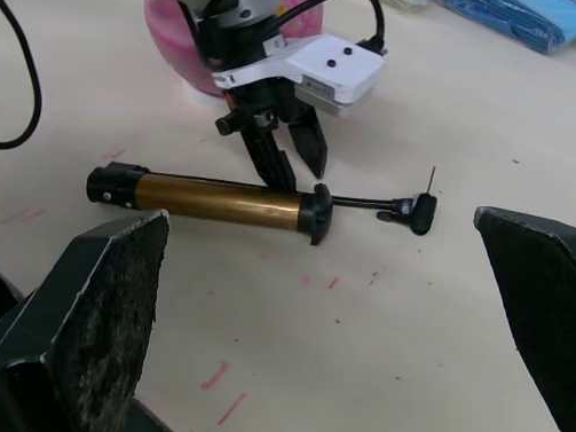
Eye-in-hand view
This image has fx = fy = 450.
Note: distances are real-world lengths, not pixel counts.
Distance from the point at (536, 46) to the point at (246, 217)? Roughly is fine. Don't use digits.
forty-eight centimetres

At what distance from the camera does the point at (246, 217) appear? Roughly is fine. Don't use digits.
thirty-three centimetres

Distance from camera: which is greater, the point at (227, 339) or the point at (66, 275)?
the point at (227, 339)

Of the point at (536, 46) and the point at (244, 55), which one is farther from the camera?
the point at (536, 46)

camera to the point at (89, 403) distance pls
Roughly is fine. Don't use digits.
six centimetres

